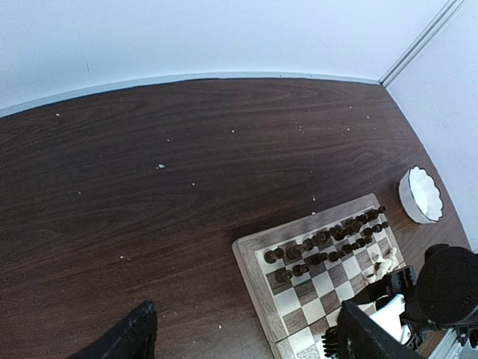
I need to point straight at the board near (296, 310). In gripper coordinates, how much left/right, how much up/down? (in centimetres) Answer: Right: 6.3 centimetres and down: 18.2 centimetres
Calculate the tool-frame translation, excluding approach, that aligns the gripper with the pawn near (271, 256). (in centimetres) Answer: Right: 2.9 centimetres and down: 11.8 centimetres
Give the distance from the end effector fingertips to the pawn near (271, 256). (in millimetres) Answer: 218 millimetres
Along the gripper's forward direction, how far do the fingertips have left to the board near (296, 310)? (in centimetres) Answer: 14.4 centimetres
